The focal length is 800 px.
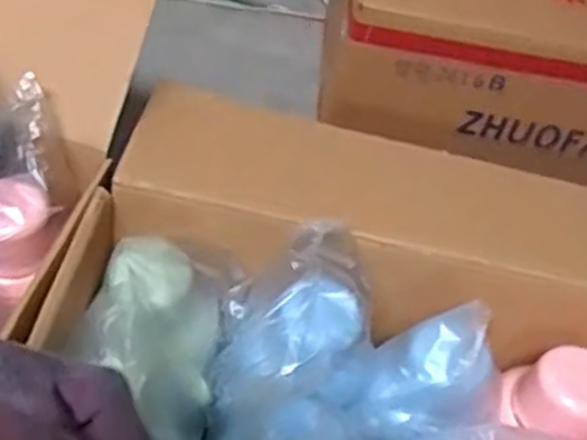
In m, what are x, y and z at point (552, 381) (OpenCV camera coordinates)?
(0.246, 0.155, 0.796)

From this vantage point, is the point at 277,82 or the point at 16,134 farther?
the point at 277,82

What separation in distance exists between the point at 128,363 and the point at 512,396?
0.405 meters

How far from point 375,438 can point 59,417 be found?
471 millimetres

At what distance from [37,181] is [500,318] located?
1.604 feet

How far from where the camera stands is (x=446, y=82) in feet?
3.786

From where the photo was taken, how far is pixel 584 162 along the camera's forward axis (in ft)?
4.125

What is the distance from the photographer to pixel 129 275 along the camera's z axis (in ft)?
2.304

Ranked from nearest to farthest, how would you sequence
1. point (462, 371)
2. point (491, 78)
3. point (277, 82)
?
point (462, 371), point (491, 78), point (277, 82)

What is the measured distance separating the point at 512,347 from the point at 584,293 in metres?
0.096

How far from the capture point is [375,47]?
3.710 feet

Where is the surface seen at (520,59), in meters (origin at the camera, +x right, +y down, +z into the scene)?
(0.306, -0.219, 1.126)

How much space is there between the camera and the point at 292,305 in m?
0.725

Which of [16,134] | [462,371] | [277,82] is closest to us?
[462,371]

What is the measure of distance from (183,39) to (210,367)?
0.945 metres

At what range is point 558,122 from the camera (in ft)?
3.939

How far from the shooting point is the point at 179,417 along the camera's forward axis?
0.711m

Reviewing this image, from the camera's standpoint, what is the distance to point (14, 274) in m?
0.782

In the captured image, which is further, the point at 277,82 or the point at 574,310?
the point at 277,82

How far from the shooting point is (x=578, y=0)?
1163 millimetres

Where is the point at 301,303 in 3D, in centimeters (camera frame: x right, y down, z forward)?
(0.6, 7.6, 72.6)

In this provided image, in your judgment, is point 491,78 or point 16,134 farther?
point 491,78

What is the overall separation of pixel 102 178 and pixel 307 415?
0.306 m
